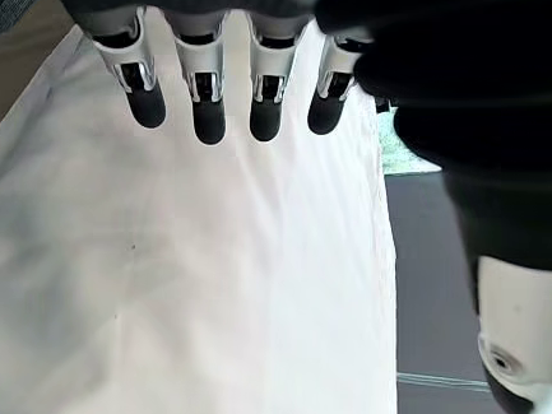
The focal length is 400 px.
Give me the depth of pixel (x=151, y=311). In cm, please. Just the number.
20.0
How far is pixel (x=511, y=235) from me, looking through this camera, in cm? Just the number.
8.0
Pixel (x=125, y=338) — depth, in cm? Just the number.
18.7
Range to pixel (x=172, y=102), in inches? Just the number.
10.2
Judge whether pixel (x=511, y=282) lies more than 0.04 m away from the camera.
Yep
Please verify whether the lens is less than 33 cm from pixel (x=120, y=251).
Yep
